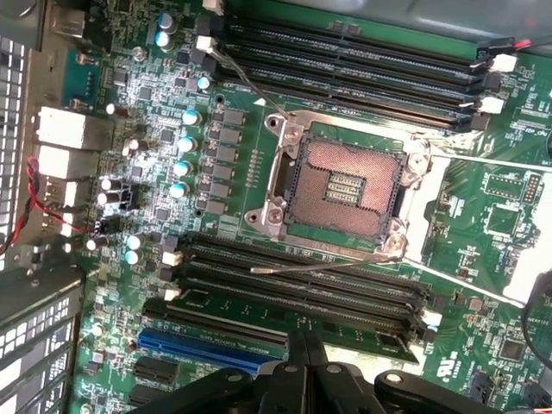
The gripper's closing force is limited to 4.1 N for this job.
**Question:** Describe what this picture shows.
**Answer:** A black gripper reaches over a green computer motherboard with an open CPU socket between two banks of memory slots.

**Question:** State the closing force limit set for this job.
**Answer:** 4.1 N

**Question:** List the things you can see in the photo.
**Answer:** A green circuit board, a CPU socket with metal levers, black memory slots, a blue expansion slot, capacitors, red and black wires, and a black gripper.

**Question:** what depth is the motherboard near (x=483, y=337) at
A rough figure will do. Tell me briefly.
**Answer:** Depth: 20 centimeters.

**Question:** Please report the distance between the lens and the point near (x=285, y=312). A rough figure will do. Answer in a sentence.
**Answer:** That's 20 centimeters.

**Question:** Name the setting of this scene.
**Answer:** It is the inside of an open metal computer case.

